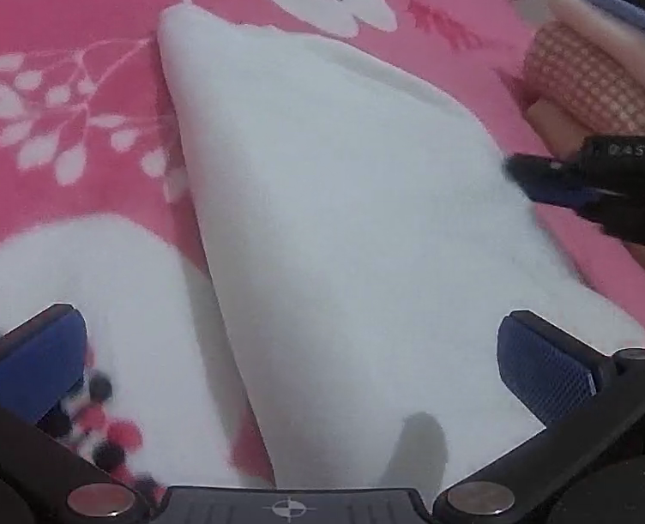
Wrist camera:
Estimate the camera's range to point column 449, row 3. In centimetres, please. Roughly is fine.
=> 73 cm.
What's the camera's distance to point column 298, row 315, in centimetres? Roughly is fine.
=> 19 cm.
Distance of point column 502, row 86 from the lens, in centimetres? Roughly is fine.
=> 64 cm.
